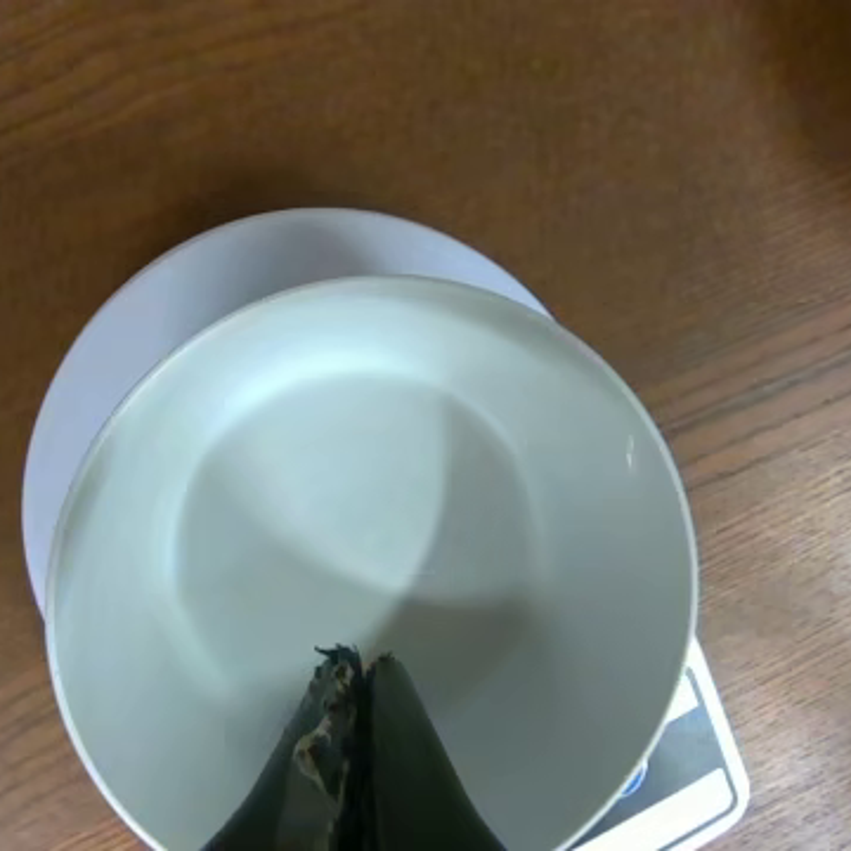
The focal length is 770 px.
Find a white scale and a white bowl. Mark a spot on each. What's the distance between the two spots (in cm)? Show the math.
White scale: pixel (284, 249), depth ≈ 18.0 cm
White bowl: pixel (379, 481), depth ≈ 18.5 cm
Offset in the image plane ≈ 5.9 cm
Depth offset = 18.5 - 18.0 = 0.5 cm
Total distance = sqrt(offset in the image plane^2 + depth offset^2) = sqrt(5.9^2 + 0.5^2) = 5.9 cm
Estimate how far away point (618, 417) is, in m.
0.150
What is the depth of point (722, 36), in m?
0.232
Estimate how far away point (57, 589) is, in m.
0.132
